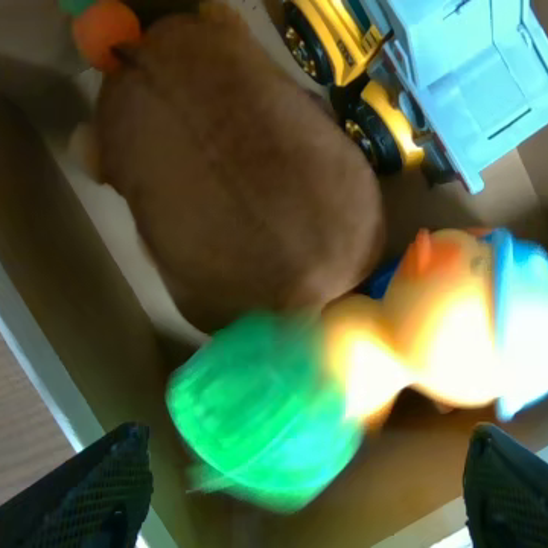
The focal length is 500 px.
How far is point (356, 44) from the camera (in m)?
0.160
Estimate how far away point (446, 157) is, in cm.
16.5
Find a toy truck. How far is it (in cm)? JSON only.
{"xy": [443, 67], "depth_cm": 14.8}
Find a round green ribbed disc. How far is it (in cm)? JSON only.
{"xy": [271, 436], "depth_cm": 12.9}
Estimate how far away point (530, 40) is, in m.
0.148
